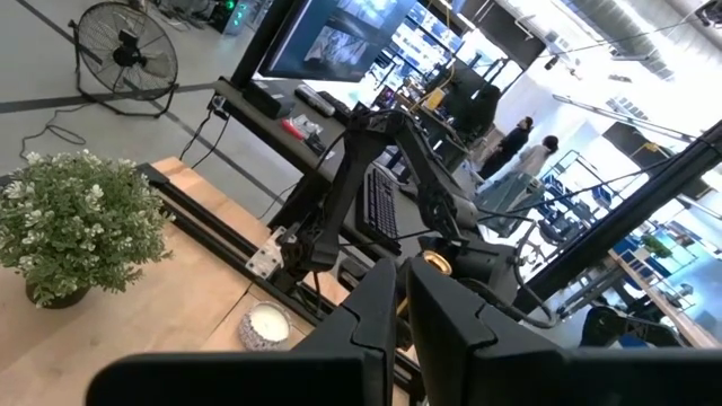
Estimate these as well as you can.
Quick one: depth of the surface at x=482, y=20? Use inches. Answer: Roughly 187.4 in.
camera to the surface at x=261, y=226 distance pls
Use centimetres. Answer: Maybe 89.0 cm.
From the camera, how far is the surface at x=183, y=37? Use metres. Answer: Approximately 3.770 m.
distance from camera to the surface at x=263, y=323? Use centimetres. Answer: The surface at x=263, y=323 sits about 45.0 cm away.
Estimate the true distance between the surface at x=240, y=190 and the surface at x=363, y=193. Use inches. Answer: Close to 60.5 in.
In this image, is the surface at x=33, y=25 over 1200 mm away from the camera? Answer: Yep.
